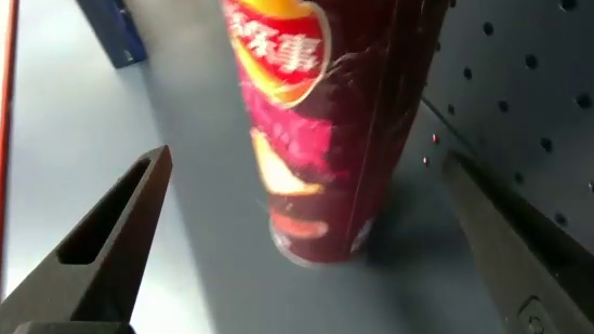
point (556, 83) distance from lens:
14 cm
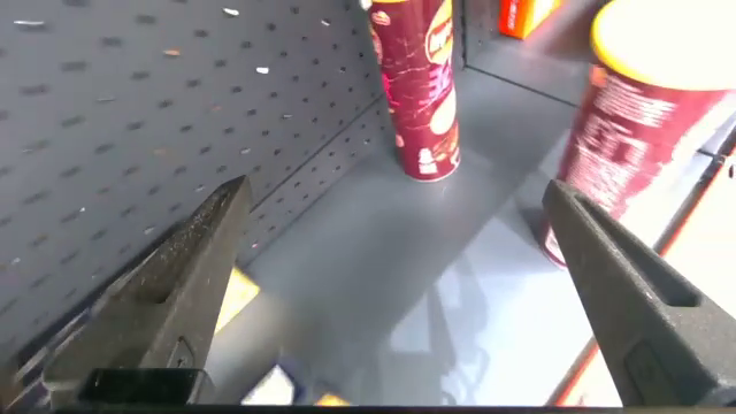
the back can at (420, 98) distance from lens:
31 cm
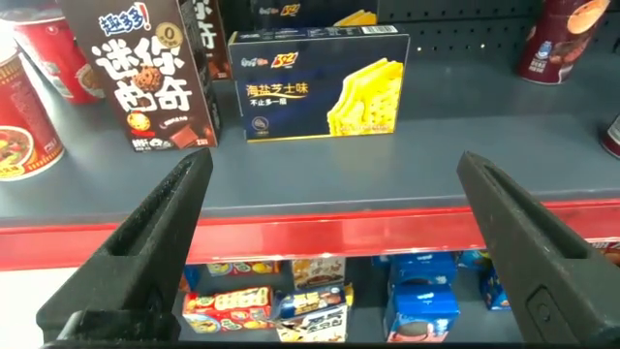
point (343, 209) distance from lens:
27 cm
